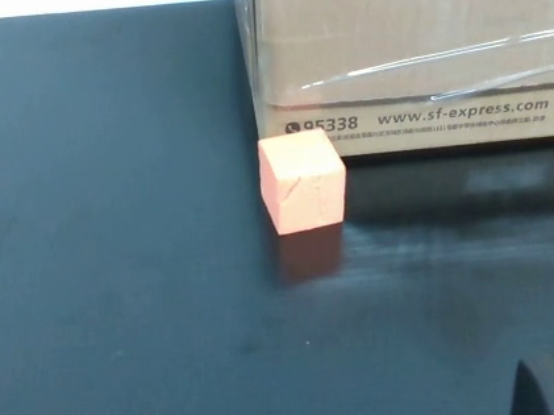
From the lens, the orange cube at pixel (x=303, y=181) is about 383 mm away.
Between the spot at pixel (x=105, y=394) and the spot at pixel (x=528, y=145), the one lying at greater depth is the spot at pixel (x=528, y=145).
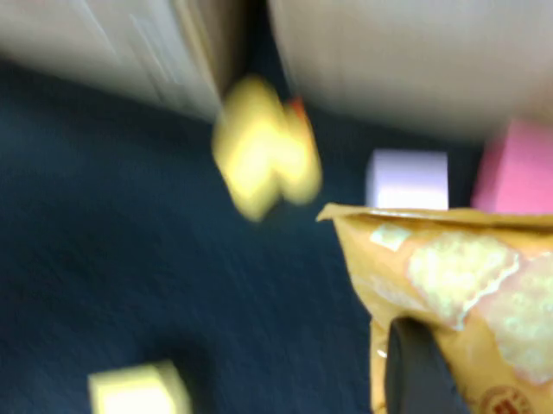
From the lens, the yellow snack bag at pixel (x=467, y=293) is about 98 mm away.
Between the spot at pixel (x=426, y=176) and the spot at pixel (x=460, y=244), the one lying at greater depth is the spot at pixel (x=426, y=176).
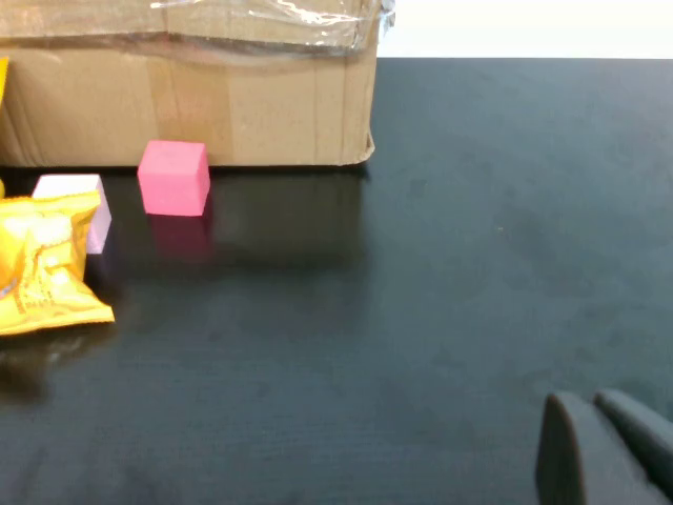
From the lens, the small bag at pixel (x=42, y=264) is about 345 mm away.
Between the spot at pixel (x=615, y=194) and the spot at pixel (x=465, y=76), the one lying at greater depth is the spot at pixel (x=465, y=76).
